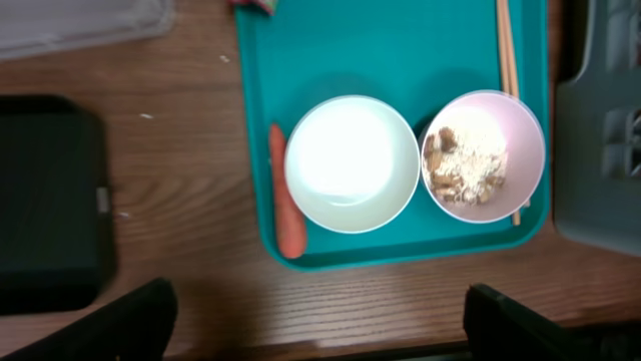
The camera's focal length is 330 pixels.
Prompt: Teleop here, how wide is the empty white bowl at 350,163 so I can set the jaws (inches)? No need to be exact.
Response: 5 inches

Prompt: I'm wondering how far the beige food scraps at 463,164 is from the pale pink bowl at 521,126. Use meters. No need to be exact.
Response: 0.06 meters

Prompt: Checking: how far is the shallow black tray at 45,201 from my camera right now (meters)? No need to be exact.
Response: 0.31 meters

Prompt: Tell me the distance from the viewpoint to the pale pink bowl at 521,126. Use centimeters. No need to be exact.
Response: 31 centimeters

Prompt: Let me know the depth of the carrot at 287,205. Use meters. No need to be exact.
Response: 0.31 meters

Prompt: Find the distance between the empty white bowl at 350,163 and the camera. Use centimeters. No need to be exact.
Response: 33 centimeters

